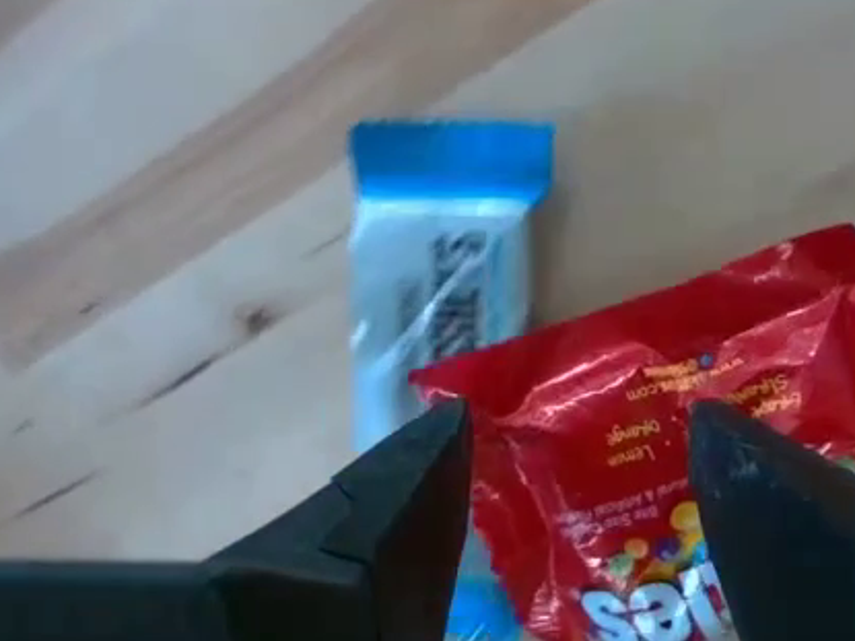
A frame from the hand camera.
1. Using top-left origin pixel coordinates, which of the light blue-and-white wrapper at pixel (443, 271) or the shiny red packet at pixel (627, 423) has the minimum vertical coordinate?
The light blue-and-white wrapper.
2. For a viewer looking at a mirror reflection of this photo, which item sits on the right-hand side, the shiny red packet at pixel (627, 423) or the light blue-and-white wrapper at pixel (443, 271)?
The light blue-and-white wrapper.
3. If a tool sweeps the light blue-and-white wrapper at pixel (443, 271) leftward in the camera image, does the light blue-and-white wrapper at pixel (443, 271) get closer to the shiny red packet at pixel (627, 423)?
No.
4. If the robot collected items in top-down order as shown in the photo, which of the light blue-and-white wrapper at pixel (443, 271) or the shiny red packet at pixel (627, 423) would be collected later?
The shiny red packet.
